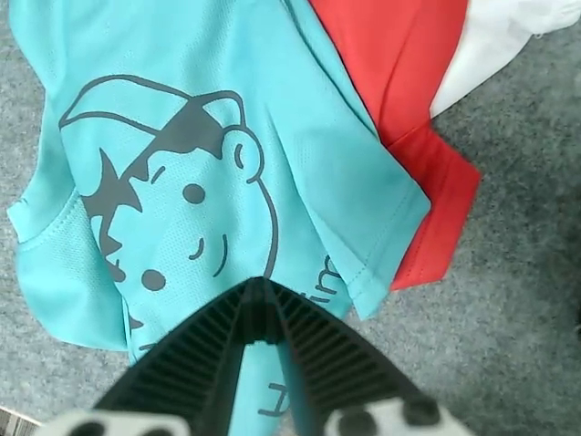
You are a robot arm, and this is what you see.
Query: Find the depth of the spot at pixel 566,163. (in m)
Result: 0.214 m or so.
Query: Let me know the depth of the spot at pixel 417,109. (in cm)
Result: Depth: 19.3 cm.
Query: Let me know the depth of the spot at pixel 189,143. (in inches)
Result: Close to 7.2 in.
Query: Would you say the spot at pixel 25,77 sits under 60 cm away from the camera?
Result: Yep
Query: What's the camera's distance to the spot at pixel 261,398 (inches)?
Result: It's about 7.7 in away.
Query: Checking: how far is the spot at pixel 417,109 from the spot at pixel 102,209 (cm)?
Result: Close to 15.3 cm.
